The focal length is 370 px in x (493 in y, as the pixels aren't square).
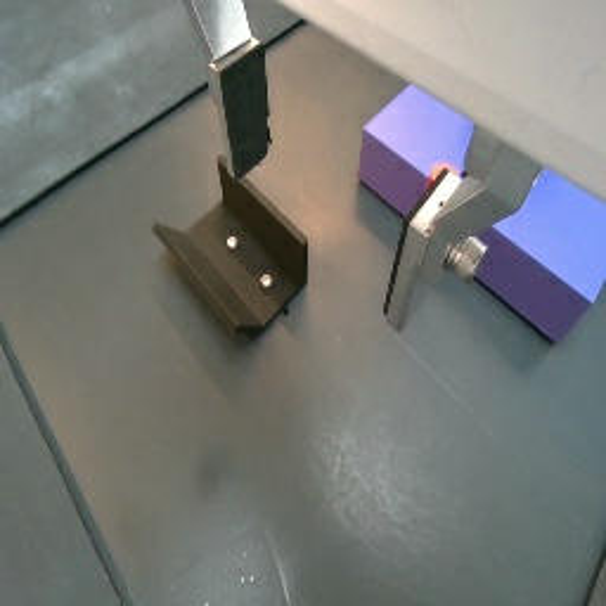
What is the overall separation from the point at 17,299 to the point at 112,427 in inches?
5.90

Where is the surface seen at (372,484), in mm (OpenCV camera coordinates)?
(58, 103, 279)

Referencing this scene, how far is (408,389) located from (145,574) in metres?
0.224

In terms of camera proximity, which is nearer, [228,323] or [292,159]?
[228,323]

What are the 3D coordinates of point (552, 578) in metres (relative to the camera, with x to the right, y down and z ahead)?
(0.176, 0.143, 0.252)

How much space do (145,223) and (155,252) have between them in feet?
0.110

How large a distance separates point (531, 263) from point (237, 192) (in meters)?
0.265

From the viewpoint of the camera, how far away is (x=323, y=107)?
472 millimetres

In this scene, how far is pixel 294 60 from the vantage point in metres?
0.519

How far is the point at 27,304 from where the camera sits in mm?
346

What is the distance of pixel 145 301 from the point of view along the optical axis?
0.348 meters

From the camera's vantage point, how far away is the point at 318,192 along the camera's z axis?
1.338ft

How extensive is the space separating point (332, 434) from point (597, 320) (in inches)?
10.34

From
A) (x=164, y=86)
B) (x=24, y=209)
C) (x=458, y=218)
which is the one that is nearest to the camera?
(x=458, y=218)

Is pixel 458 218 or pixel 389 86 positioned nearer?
pixel 458 218

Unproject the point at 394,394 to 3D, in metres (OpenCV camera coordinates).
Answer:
(0.082, 0.058, 0.309)

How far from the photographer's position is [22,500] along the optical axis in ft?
0.817

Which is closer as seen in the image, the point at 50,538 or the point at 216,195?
the point at 50,538

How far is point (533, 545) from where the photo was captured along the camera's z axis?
10.25 inches

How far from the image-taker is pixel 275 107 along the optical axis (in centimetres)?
47.2

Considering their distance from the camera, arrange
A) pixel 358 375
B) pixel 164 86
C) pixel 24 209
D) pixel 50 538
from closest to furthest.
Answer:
pixel 50 538 < pixel 358 375 < pixel 24 209 < pixel 164 86

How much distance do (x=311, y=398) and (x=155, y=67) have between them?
36.9cm

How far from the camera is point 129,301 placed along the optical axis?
1.141 ft
